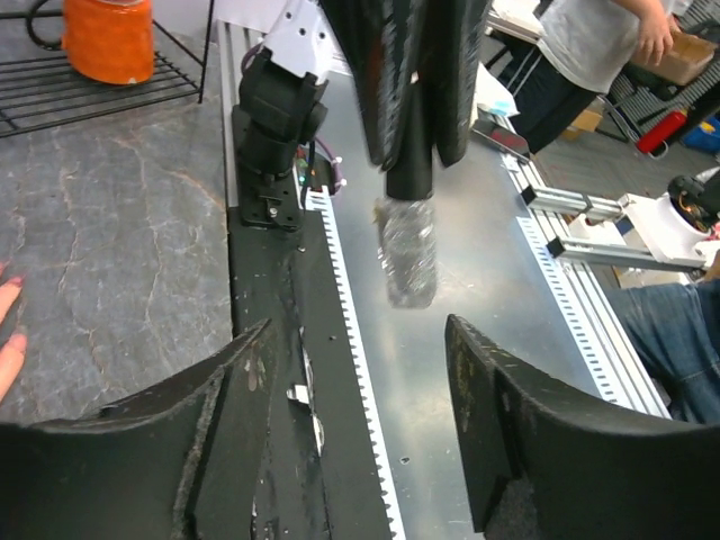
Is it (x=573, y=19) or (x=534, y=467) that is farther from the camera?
(x=573, y=19)

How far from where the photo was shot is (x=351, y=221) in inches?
22.21

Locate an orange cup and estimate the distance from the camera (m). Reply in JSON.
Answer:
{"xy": [107, 34], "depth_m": 0.462}

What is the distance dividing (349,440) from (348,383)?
55 mm

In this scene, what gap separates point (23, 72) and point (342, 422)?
505mm

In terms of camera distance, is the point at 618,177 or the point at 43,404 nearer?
the point at 43,404

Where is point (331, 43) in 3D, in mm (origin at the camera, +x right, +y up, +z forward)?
(-33, 213, 410)

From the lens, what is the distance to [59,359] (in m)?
0.343

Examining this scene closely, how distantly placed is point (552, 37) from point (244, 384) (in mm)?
1512

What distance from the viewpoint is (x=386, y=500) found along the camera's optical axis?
390mm

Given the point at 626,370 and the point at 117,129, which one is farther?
the point at 626,370

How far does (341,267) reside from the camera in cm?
51.5

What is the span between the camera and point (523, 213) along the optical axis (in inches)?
29.60

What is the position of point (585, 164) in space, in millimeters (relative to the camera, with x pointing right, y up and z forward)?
(1461, 712, 2923)

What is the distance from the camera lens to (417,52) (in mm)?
120

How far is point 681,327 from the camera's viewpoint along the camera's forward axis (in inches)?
29.90

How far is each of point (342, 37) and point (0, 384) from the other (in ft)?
1.096

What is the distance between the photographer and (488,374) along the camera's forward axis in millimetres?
99
